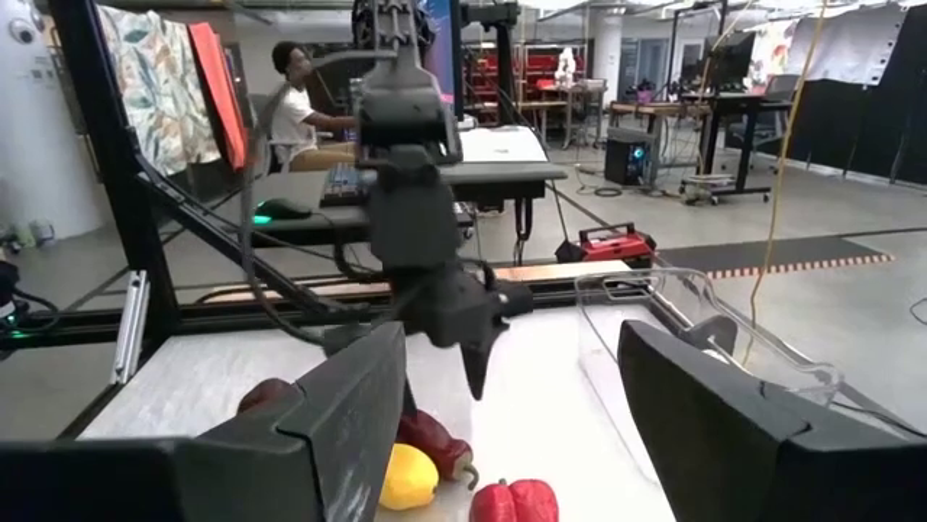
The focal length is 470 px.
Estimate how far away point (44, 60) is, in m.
3.649
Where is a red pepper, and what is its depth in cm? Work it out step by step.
Position in the image: (519, 502)
Endpoints: (472, 500), (555, 500)
Size in pixels = 555 - 472 = 83 px
Actual size: about 6.0 cm
Depth = focal length * actual size / size in pixels = 470 * 6.0 / 83 = 34.0 cm
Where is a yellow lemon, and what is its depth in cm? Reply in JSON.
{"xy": [410, 483], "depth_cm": 38.7}
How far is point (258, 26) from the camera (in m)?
4.573
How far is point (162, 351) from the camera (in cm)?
68.5
